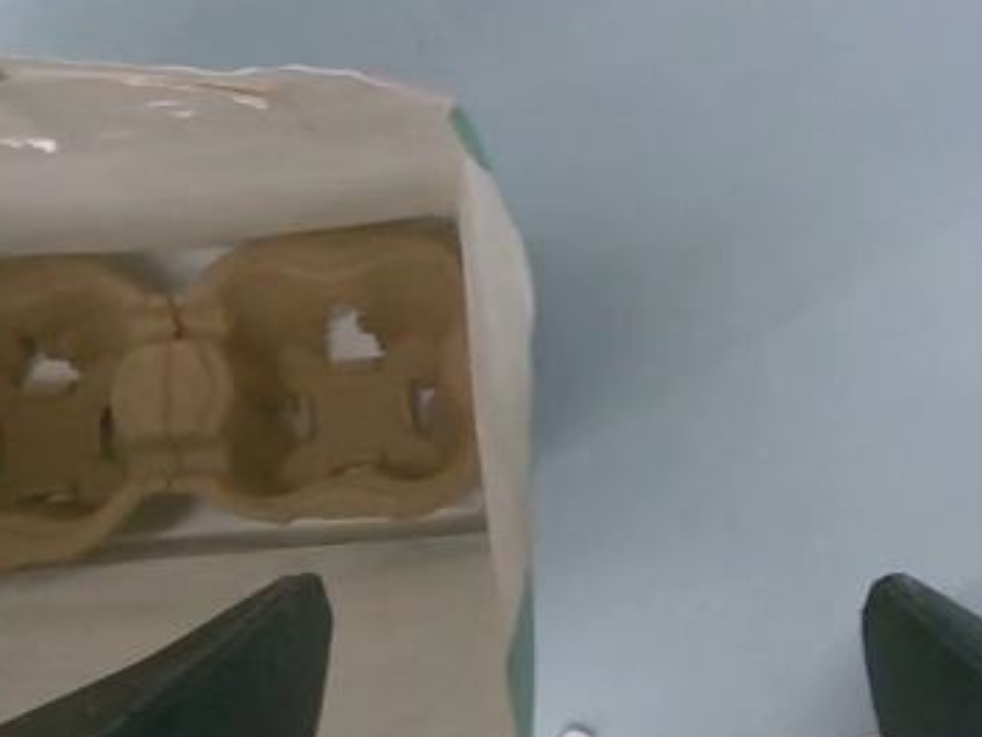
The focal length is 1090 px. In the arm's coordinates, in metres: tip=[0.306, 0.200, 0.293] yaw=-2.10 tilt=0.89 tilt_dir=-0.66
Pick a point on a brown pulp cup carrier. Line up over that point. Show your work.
Brown pulp cup carrier: at (18, 401)
Where the gripper would land: (485, 511)
Error right in the image ≈ -0.167 m
Error up in the image ≈ 0.042 m
Image right, in the arm's axes = (cos(yaw), sin(yaw)) = (cos(-2.10), sin(-2.10)) = (-0.505, -0.863)
Image up, in the arm's axes = (-sin(yaw), cos(yaw)) = (0.863, -0.505)
Move = error right * image right + error up * image up = -0.167 * (-0.505, -0.863) + 0.042 * (0.863, -0.505) = (0.121, 0.123) m
Target = tip + move = (0.306, 0.200) + (0.121, 0.123) = (0.427, 0.323) m
Length of the move = sqrt(0.121^2 + 0.123^2) = 0.173 m
Lined up already (within 0.02 m)? 0.173 >= 0.02, so no
